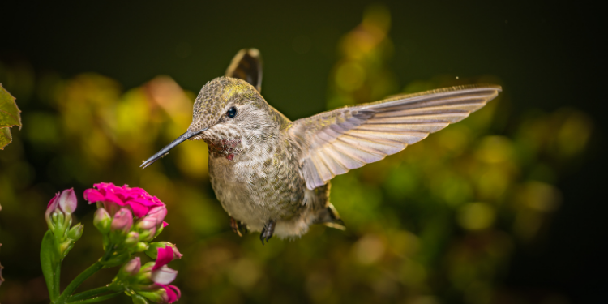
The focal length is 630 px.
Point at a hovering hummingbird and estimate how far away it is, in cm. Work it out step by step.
Pixel: (304, 148)
Endpoints: (141, 165), (496, 95)
Size in the image = sqrt((496 - 141)^2 + (165 - 95)^2) = 362 px
True size: about 9.2 cm
Distance from the camera = focal length * true size / size in the image = 630 * 9.2 / 362 = 16.0 cm
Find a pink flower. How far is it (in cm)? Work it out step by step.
Pixel: (122, 198)
Endpoints: (84, 191), (164, 205)
Size in the image = sqrt((164 - 84)^2 + (205 - 191)^2) = 81 px
True size: about 1.7 cm
Distance from the camera = focal length * true size / size in the image = 630 * 1.7 / 81 = 13.2 cm
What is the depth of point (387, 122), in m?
0.16
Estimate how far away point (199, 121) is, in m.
0.13
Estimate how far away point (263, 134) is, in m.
0.15
